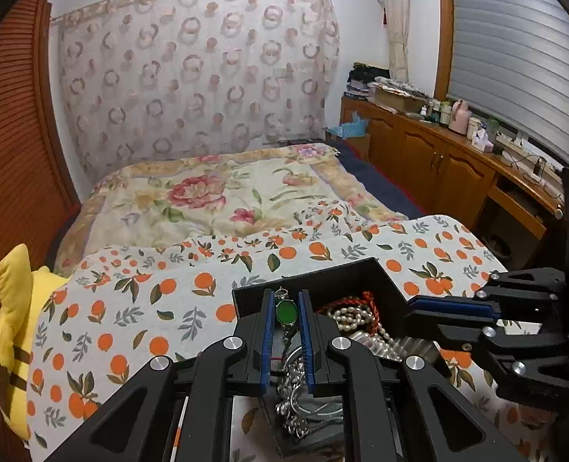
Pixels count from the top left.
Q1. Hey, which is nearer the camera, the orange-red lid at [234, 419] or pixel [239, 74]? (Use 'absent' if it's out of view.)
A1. absent

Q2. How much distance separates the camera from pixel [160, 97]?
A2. about 1.44 m

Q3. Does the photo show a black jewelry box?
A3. yep

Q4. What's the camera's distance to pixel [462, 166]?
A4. about 1.05 m

